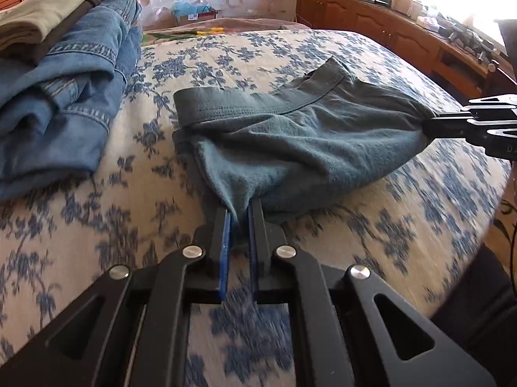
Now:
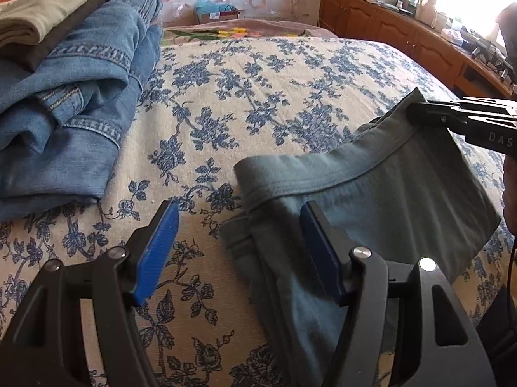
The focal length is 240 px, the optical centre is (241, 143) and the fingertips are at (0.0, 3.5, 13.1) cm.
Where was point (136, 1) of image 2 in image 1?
[118, 6]
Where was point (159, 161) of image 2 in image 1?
[143, 139]
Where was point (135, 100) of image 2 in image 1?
[121, 92]
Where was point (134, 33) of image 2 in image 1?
[118, 33]
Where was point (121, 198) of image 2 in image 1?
[111, 171]
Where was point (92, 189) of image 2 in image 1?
[87, 164]
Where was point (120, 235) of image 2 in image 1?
[111, 200]
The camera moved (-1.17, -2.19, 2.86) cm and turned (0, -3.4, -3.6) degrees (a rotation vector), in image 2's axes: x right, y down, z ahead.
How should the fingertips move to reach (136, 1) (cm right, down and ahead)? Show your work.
In image 1: (118, 6)
Lens distortion: too large to triangulate
Estimated depth ≈ 18.7 cm
Right of the camera ≈ -10.2 cm
Down from the camera ≈ -13.8 cm
From the fingertips = (right, down, depth) - fingertips = (-10.2, -13.8, 18.7) - (0.0, 3.5, 13.1) = (-10.2, -17.3, 5.6) cm
Is that point where the fingertips would close? no
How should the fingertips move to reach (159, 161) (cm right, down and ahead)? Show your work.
In image 1: (143, 139)
Lens distortion: small
Without the rotation = (143, 139) rotated by (0, 3.4, 3.6) degrees = (160, 134)
Parallax in y = 134 - 161 = -27 px
Pixels from centre = 134 - 143 = -9 px
Depth = (focal length · move down - pixels from centre · move ahead) / parallax = (240 · (-2.19) - (-9) · 2.86) / (-27) = (-525.6 - (-25.74)) / (-27) = -499.86 / (-27) = 18.5 cm
Right of the camera ≈ -6.6 cm
Down from the camera ≈ 1.5 cm
From the fingertips = (right, down, depth) - fingertips = (-6.6, 1.5, 18.5) - (0.0, 3.5, 13.1) = (-6.6, -2.0, 5.4) cm
Is that point where the fingertips would close? no
